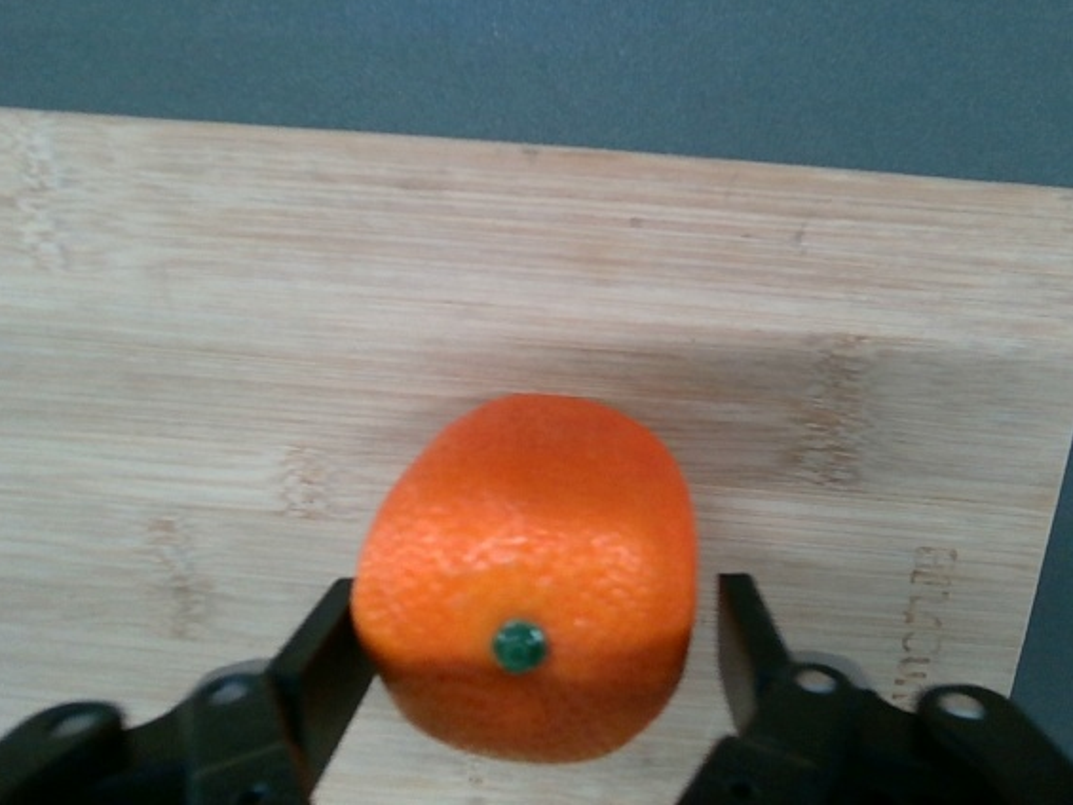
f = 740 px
the orange how wide
(a) 2.8 centimeters
(b) 5.9 centimeters
b
Tell me the distance between the camera and the wooden cutting board.
(a) 24.5 centimeters
(b) 36.6 centimeters
(c) 54.6 centimeters
(d) 16.4 centimeters
d
How far is the wooden cutting board located at column 551, row 276 located from the orange located at column 532, row 540?
(a) 4.0 centimeters
(b) 17.2 centimeters
(c) 10.6 centimeters
(d) 6.5 centimeters
d
